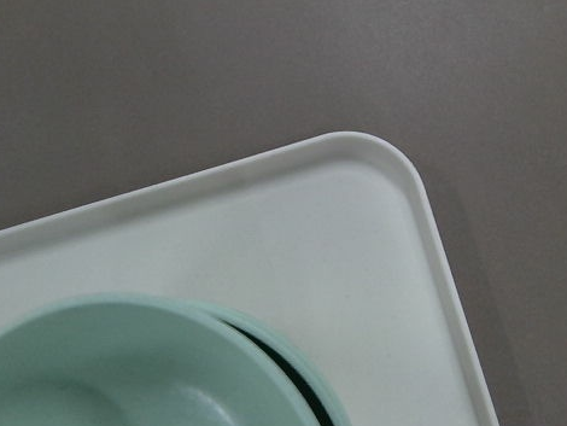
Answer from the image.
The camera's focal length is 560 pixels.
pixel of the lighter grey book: lighter grey book not visible
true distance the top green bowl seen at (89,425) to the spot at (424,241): 6 inches
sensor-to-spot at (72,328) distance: 8 inches
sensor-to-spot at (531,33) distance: 10 inches
